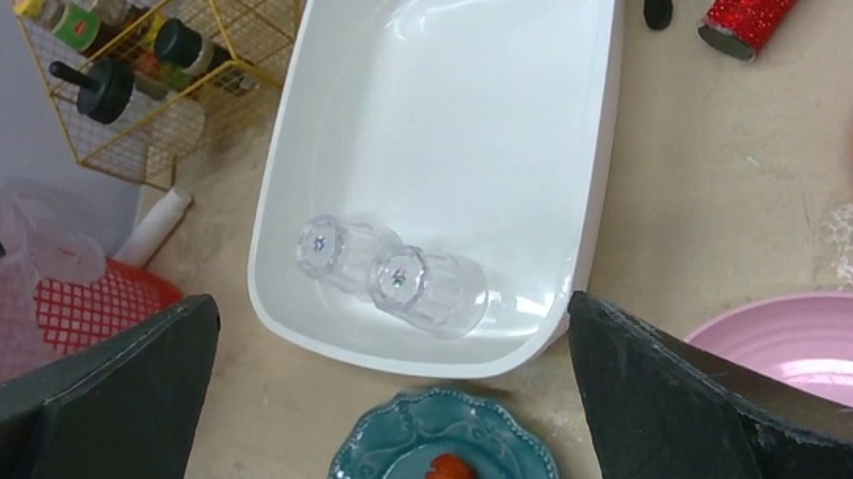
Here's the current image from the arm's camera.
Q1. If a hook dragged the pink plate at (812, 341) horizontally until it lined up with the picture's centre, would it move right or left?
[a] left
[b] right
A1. a

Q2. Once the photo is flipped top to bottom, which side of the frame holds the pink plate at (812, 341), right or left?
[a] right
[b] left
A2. a

